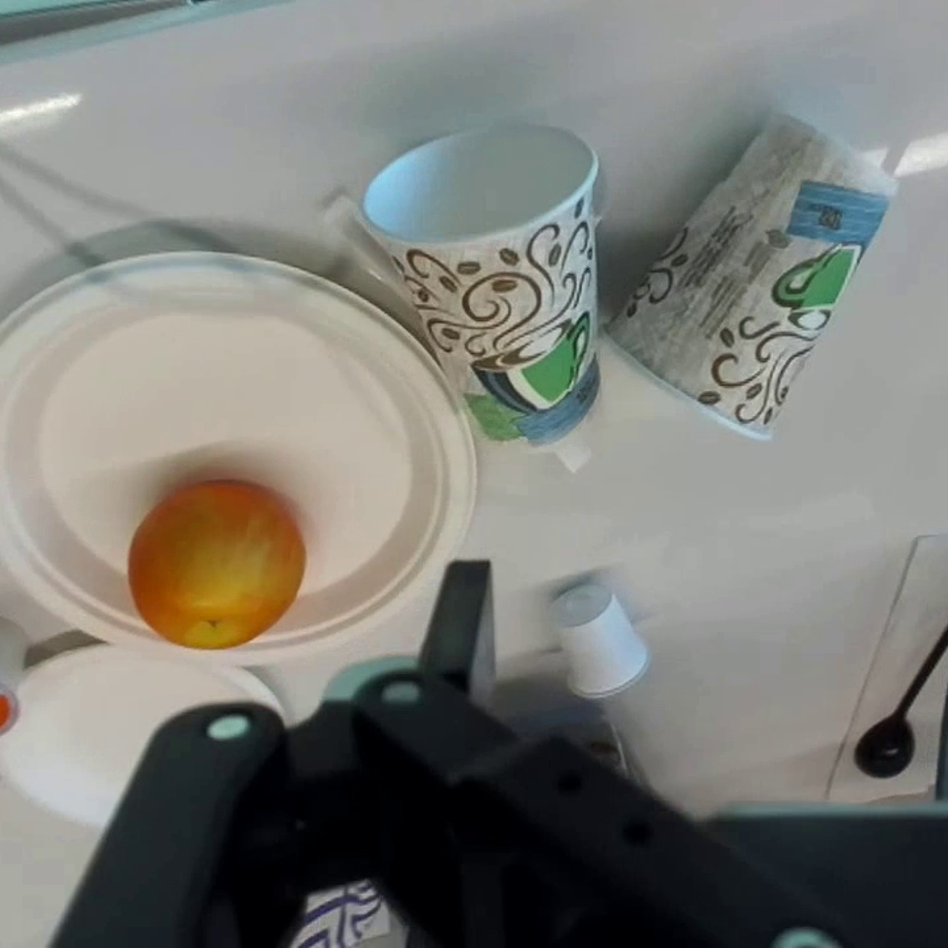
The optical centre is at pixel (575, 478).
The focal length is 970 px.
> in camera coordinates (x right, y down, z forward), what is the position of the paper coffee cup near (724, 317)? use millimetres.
(57, -63, 375)
